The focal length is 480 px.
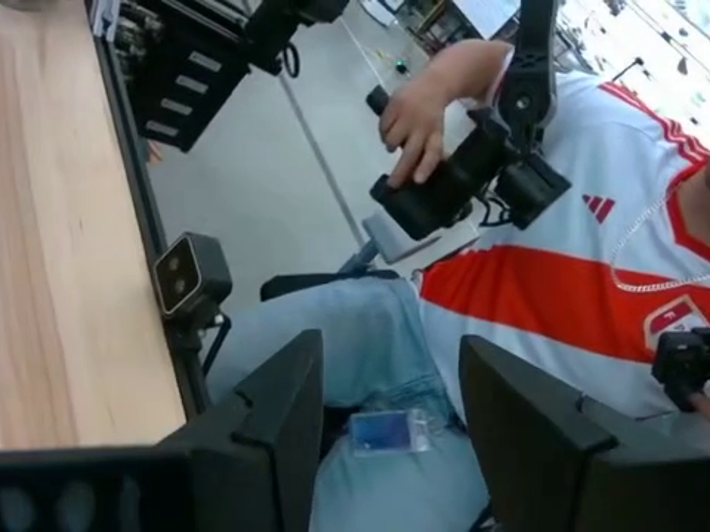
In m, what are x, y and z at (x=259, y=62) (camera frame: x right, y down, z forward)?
(-0.138, -0.295, 0.695)

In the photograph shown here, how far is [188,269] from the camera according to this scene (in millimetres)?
312

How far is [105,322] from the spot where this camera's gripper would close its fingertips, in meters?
0.25

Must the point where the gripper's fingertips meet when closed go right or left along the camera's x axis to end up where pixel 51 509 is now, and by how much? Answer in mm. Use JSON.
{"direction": "left", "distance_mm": 34}

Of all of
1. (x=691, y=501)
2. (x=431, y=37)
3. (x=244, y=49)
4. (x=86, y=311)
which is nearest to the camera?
(x=691, y=501)

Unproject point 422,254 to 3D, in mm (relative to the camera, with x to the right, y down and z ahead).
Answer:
(133, -22, 947)

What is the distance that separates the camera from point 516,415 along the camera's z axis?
0.08 meters

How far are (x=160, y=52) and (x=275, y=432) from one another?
671 mm

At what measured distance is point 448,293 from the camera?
0.76m

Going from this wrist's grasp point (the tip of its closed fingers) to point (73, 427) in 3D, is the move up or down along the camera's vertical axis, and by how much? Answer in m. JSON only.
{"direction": "down", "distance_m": 0.065}

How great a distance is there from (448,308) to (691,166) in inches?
14.36

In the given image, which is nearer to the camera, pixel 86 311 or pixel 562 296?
pixel 86 311

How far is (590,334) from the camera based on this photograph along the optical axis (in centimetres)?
58.8

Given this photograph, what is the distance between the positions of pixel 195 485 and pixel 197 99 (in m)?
0.73

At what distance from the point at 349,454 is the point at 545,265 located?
0.38 metres

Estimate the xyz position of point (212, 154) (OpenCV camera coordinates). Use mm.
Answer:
(-583, -456, 1957)

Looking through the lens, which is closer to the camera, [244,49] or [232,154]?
[244,49]

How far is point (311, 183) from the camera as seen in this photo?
2396 millimetres

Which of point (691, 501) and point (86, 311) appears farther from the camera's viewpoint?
point (86, 311)

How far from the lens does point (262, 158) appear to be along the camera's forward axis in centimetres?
221.4

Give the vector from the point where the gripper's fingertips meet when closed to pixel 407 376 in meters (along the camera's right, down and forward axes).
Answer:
(0.069, 0.147, 0.614)

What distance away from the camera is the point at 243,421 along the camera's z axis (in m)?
0.07

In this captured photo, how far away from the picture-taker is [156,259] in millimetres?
356

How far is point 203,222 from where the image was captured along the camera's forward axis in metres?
1.68

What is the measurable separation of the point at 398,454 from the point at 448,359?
0.509 feet

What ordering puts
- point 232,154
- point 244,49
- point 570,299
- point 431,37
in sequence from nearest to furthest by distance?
point 570,299, point 244,49, point 232,154, point 431,37

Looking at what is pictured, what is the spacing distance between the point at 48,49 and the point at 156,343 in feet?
0.95
